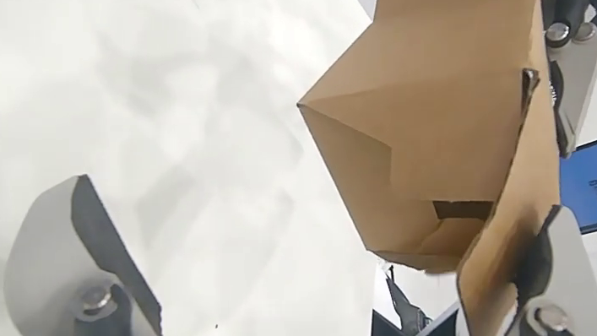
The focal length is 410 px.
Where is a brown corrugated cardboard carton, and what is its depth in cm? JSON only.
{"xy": [433, 124], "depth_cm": 11.9}
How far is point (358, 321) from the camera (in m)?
0.391
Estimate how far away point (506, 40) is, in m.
0.119
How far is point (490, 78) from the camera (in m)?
0.110
